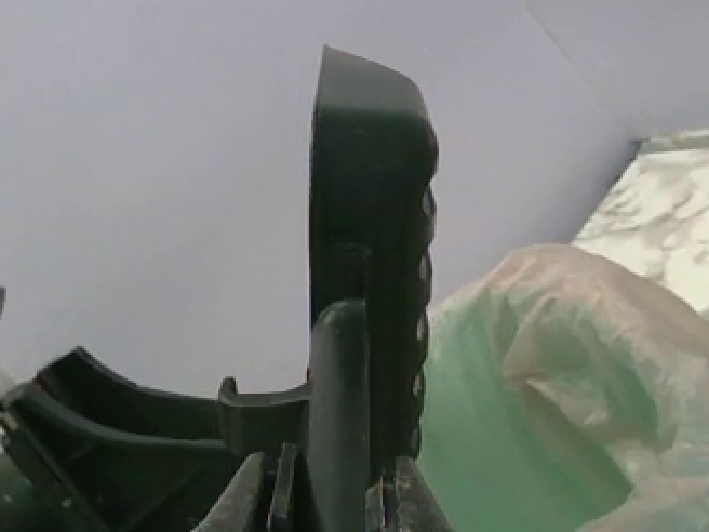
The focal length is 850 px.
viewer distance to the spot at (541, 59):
95.3 centimeters.
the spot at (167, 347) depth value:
81.1 centimeters.
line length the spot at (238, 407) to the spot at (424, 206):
5.9 centimeters.
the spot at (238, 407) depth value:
16.7 centimeters.
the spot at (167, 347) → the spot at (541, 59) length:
50.9 centimeters.
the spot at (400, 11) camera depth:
88.8 centimeters.
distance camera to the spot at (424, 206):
18.5 centimeters.
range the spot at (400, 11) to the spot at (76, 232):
39.0 centimeters.
